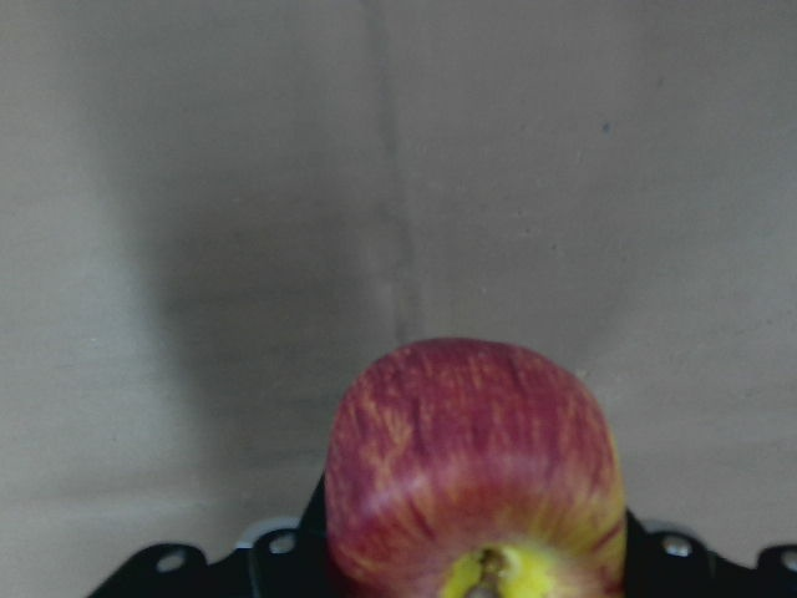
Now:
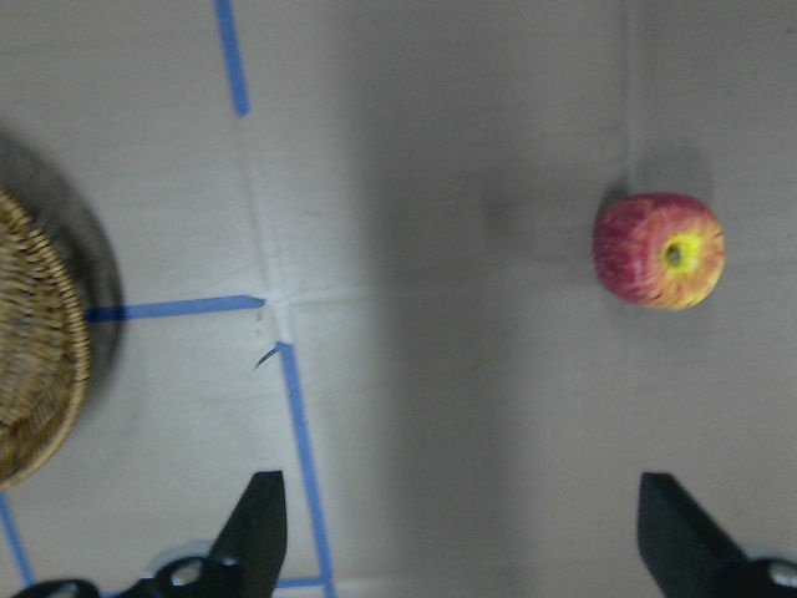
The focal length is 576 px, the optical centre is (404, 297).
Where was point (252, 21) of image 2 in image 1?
out of view
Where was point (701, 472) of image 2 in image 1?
out of view
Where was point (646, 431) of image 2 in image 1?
out of view
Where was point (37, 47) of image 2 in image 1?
out of view
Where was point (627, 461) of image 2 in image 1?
out of view
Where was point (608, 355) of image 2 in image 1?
out of view
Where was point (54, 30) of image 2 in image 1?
out of view
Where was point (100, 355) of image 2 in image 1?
out of view
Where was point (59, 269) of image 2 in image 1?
out of view
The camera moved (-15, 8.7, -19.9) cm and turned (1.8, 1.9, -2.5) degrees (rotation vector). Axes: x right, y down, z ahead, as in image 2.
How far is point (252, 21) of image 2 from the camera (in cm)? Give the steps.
Same point in image 1: out of view, so can't triangulate
Depth by eye ≈ 34.4 cm
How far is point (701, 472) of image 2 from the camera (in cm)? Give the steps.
Same point in image 1: out of view, so can't triangulate
Depth by eye ≈ 42.6 cm
